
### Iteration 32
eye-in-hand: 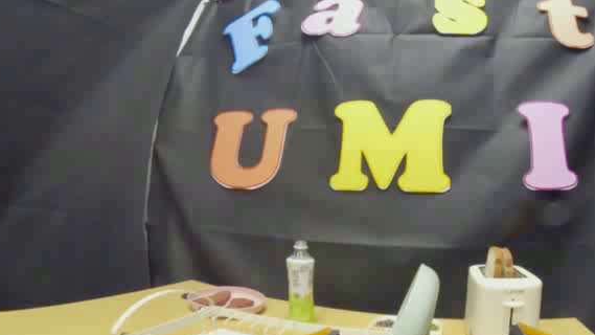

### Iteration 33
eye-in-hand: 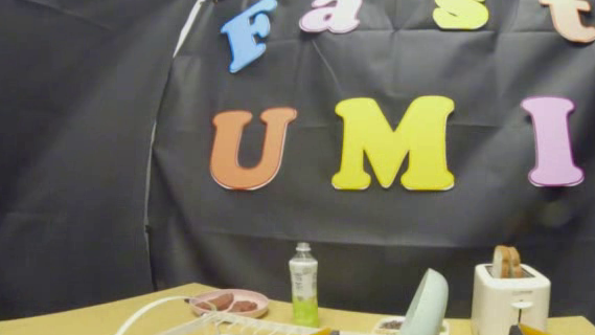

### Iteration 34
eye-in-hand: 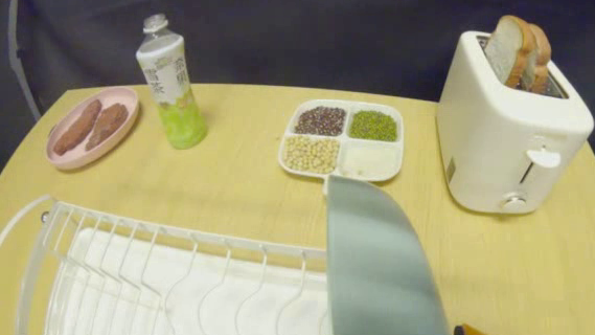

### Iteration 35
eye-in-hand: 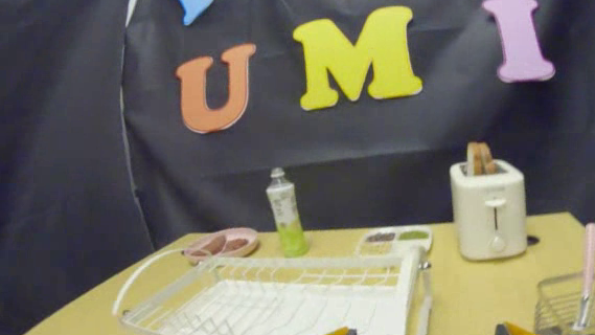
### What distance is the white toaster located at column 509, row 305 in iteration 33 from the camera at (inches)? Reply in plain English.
Roughly 17.1 inches from the viewpoint.

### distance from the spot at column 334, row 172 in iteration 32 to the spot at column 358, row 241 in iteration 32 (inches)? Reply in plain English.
Close to 9.9 inches.

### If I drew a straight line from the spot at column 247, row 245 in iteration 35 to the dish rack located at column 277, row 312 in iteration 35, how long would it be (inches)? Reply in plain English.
I get 15.1 inches.

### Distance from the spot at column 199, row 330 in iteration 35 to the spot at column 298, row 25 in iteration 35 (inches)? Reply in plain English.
About 37.1 inches, straight-line.

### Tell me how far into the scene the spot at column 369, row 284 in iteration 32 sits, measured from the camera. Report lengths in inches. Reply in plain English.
Roughly 36.0 inches.

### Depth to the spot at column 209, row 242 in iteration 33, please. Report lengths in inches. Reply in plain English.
Close to 44.7 inches.

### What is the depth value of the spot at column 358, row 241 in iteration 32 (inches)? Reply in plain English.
That's 37.7 inches.

